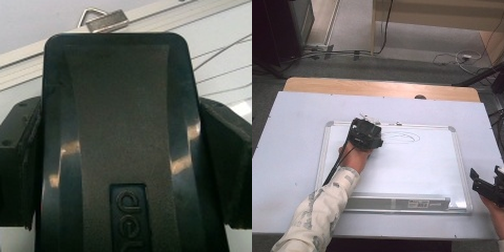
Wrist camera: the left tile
The spot at pixel x=126, y=223 nearer to the lens than the spot at pixel x=211, y=73? Reply YES or NO.
Answer: YES
Where along the depth axis is the spot at pixel x=116, y=116, counting from the camera?
Answer: about 8cm
The spot at pixel x=211, y=73 to the spot at pixel x=126, y=199, how far?
Answer: about 8cm
does the black eraser at pixel x=118, y=155 sit further than 20cm away from the lens
Reply YES or NO.
Answer: NO
What's the length of the vector from the spot at pixel x=102, y=123 to the black eraser at pixel x=118, y=155?
Answer: about 1cm
Is it more than 10cm from the camera to the spot at pixel x=126, y=199? Reply YES or NO.
Answer: NO
